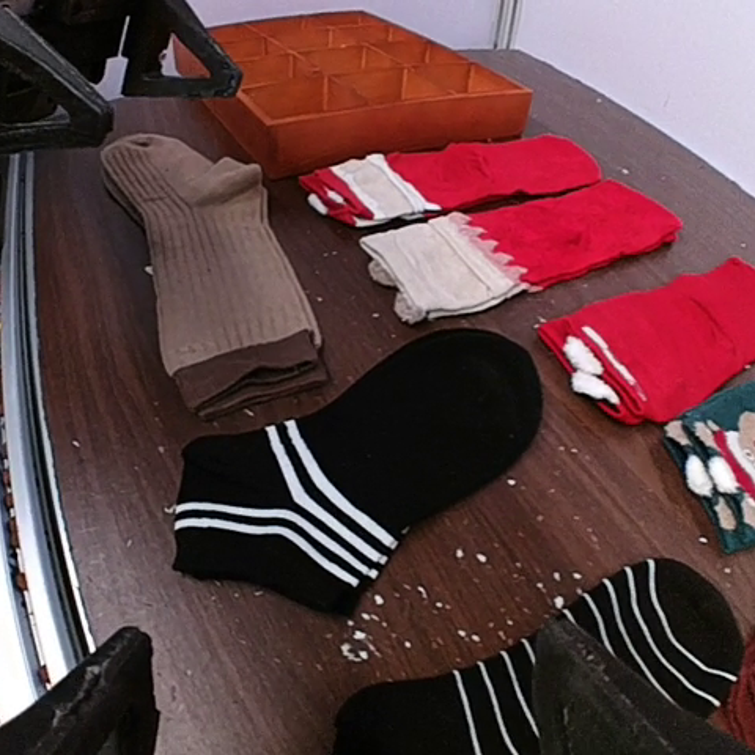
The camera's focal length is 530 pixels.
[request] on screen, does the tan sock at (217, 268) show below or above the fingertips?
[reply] Above.
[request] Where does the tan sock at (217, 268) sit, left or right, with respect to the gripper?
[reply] Left.
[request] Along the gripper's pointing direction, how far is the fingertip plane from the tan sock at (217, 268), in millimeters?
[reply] 256 mm.
